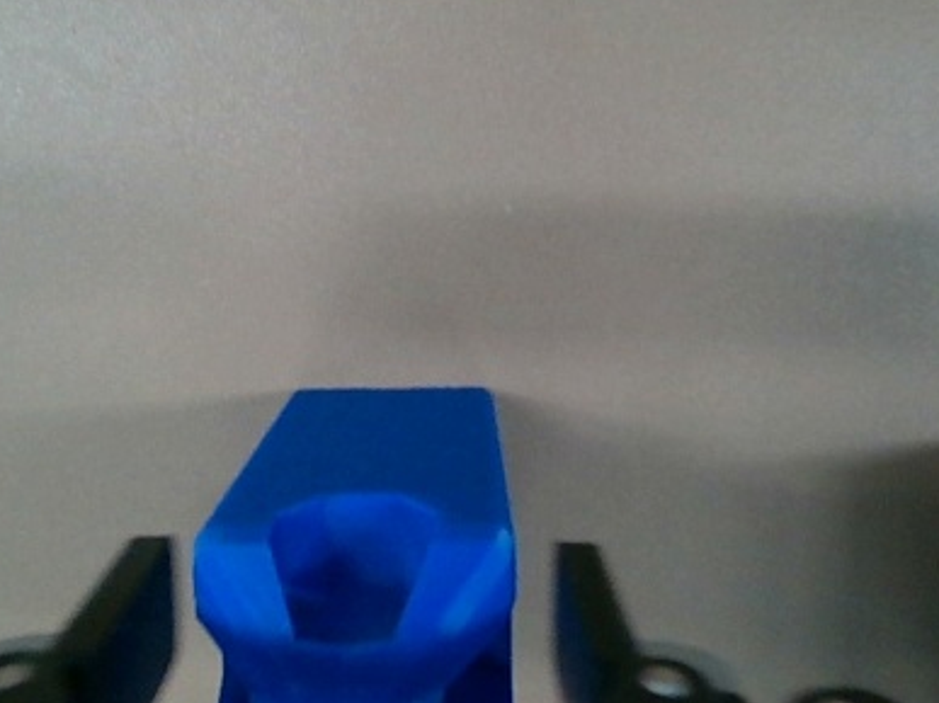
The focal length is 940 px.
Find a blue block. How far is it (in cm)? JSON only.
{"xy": [355, 553], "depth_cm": 13.9}
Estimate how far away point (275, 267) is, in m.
0.207
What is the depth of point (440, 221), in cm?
20.5
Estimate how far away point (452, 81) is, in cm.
20.2
